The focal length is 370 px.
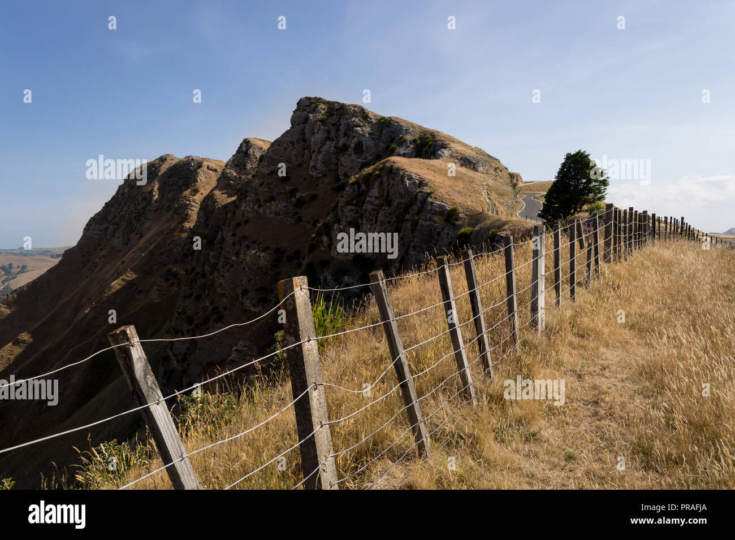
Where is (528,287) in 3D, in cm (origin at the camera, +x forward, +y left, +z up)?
(669, -290, -31)

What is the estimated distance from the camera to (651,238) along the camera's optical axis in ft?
50.5

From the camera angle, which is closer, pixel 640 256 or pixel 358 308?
pixel 358 308

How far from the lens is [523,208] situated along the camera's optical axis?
173 feet

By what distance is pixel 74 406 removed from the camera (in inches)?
2464

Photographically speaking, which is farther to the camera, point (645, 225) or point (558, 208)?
point (558, 208)

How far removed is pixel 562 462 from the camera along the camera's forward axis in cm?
330

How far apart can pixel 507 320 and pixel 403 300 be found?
2872mm

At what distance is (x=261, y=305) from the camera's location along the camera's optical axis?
47656 millimetres

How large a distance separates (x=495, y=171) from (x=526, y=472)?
5175cm

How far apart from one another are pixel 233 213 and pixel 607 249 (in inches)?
2337

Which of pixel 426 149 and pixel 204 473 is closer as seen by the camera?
pixel 204 473

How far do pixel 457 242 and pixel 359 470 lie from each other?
26.2 m

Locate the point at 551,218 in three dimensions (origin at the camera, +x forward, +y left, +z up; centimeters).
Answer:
(3731, -1852, 515)

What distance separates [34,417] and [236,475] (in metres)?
86.0

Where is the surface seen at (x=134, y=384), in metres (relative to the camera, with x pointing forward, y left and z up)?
(1.77, 1.11, -0.55)

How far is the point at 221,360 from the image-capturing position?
42.8m

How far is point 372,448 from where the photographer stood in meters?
3.51

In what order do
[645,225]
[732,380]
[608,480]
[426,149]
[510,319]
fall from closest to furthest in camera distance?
[608,480], [732,380], [510,319], [645,225], [426,149]

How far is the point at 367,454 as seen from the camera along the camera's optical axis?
3.44 metres

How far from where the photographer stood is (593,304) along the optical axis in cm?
699

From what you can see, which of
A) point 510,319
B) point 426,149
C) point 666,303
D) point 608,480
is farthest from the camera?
point 426,149

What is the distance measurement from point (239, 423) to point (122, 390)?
58965 mm
